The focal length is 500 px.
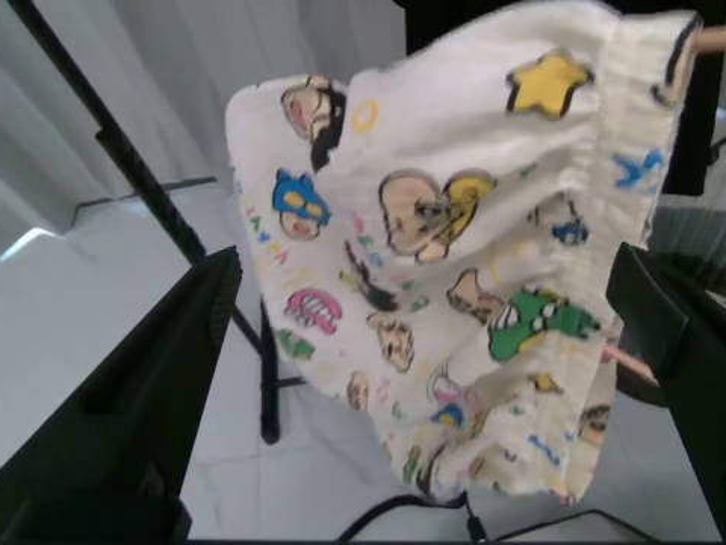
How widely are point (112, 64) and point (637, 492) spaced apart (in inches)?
60.30

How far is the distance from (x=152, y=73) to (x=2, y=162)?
0.51 metres

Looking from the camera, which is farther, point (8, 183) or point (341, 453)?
point (8, 183)

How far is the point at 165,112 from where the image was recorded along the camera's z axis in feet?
4.44

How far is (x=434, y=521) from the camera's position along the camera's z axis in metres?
1.01

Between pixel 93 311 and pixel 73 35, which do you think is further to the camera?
pixel 93 311

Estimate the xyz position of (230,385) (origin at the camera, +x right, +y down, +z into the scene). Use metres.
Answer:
(-0.331, 0.284, 1.250)

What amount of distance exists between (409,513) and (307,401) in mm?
347

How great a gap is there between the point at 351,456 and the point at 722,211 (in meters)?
0.94

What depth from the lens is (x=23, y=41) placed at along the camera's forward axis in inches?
44.94

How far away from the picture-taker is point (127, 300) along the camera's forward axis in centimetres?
142.9

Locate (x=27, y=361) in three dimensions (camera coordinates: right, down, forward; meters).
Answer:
(-0.902, 0.239, 1.357)

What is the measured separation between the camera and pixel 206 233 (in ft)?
5.04

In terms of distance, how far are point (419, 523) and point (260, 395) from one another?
463 millimetres

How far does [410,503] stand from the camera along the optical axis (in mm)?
1036

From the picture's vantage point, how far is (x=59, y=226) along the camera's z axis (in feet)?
5.18

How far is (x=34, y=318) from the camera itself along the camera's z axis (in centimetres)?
143.2

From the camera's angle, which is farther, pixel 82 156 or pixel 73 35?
pixel 82 156

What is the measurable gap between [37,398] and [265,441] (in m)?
0.63

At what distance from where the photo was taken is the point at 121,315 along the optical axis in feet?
4.61

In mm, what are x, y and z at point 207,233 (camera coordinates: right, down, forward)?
(-475, -119, 1538)
